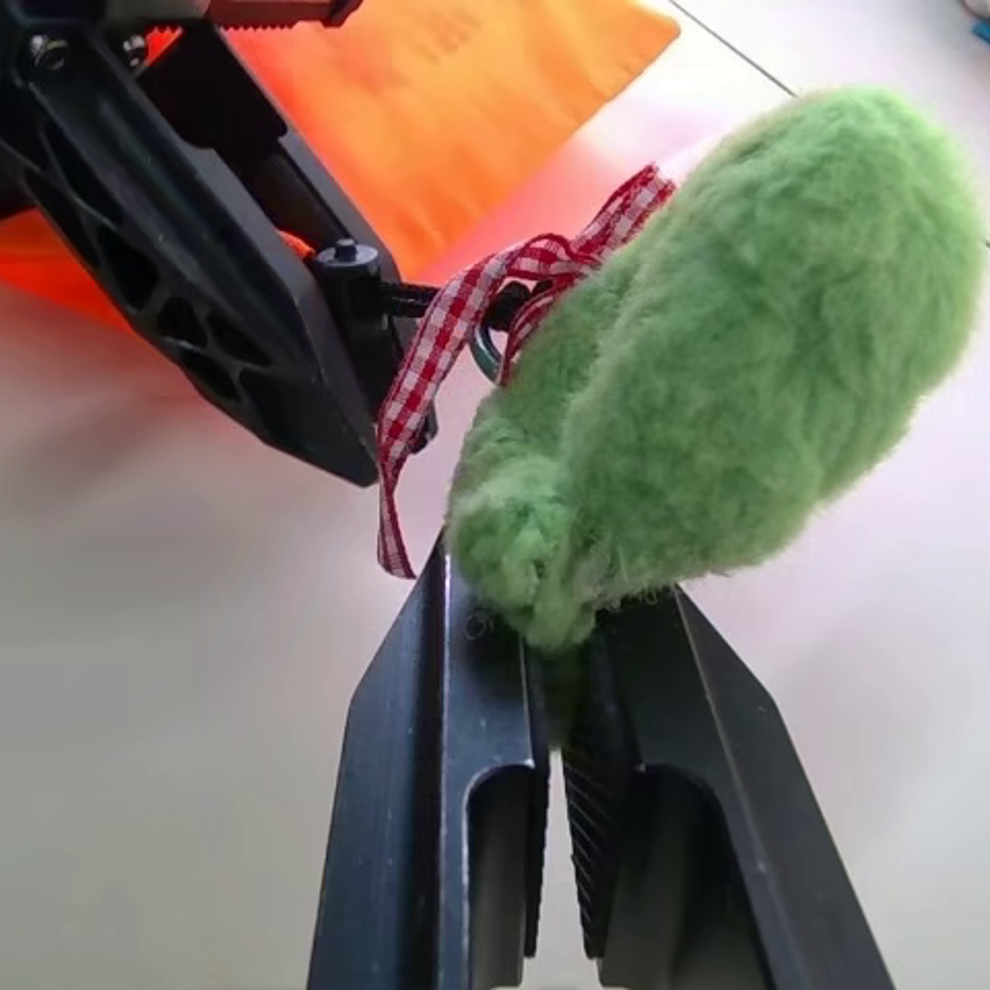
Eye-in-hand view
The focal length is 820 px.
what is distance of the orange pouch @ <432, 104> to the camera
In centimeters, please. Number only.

20.4

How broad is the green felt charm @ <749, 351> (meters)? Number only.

0.048

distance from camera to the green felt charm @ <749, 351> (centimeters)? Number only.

5.8

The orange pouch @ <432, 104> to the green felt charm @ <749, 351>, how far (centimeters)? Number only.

17.3

